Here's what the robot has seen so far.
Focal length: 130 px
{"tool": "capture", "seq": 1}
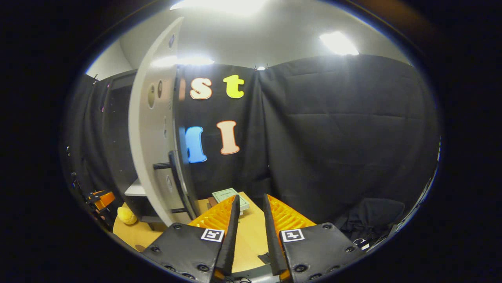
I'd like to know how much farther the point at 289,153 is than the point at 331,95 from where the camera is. ~0.262 m
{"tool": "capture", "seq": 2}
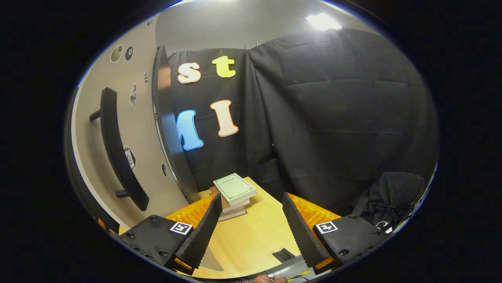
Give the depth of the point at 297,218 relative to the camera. ~0.087 m
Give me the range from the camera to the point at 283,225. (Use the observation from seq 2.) ~0.462 m
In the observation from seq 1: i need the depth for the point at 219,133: ~1.005 m
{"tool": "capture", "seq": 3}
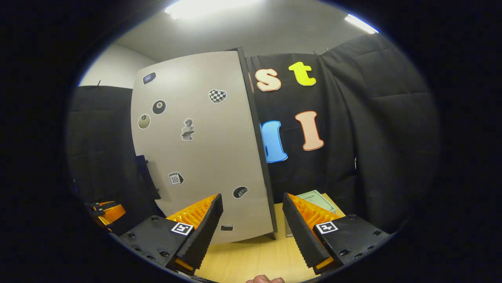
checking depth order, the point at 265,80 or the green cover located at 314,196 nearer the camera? the green cover located at 314,196
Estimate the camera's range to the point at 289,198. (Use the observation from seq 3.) ~0.129 m
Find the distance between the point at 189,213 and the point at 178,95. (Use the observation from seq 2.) ~0.899 m
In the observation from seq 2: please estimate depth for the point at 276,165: ~1.037 m
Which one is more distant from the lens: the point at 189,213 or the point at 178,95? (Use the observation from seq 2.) the point at 178,95
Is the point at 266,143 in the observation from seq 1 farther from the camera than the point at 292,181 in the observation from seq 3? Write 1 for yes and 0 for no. 1
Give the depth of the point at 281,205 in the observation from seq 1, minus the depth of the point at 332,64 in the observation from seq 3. -0.546 m
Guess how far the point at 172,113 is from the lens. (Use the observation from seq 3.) ~0.288 m
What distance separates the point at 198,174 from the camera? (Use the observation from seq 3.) ~0.318 m
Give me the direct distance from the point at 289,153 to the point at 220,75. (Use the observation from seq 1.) ~0.977 m
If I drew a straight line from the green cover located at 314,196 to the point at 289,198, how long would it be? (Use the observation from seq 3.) ~0.656 m
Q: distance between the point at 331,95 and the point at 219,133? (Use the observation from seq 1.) ~0.924 m
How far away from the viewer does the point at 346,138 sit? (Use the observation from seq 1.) ~0.650 m
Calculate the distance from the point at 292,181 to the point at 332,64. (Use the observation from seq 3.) ~1.139 m
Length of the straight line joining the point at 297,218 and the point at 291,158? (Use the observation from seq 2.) ~0.845 m
